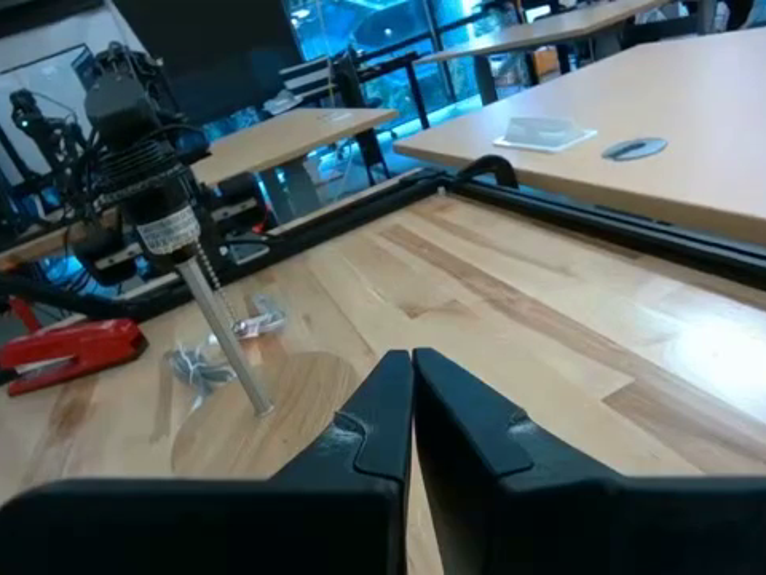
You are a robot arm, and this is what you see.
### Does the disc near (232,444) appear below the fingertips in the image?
yes

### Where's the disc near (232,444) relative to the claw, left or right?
left

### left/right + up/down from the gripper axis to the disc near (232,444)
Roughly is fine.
11 centimetres left / 17 centimetres down

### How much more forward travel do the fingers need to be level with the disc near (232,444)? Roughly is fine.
approximately 19 centimetres

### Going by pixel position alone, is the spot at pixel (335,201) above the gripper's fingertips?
yes

